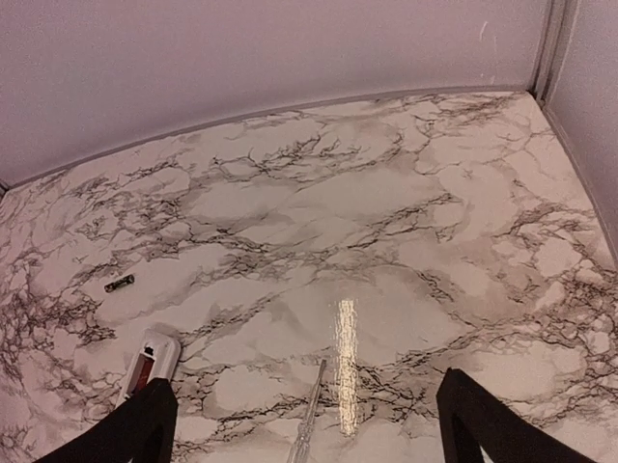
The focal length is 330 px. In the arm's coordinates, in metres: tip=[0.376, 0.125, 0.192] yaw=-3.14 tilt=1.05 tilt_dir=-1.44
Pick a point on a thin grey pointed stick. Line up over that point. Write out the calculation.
Thin grey pointed stick: at (299, 452)
Where the gripper would land: (351, 409)
Gap right in the image ≈ -0.044 m
Gap up in the image ≈ -0.037 m
Image right, in the arm's axes = (cos(yaw), sin(yaw)) = (cos(-3.14), sin(-3.14)) = (-1.000, -0.002)
Image up, in the arm's axes = (-sin(yaw), cos(yaw)) = (0.002, -1.000)
Move = gap right * image right + gap up * image up = -0.044 * (-1.000, -0.002) + (-0.037) * (0.002, -1.000) = (0.044, 0.037) m
Target = tip + move = (0.376, 0.125) + (0.044, 0.037) = (0.420, 0.162) m
Distance to move = sqrt(0.044^2 + 0.037^2) = 0.057 m
Lined up before moving (within 0.02 m)? 0.057 >= 0.02, so no
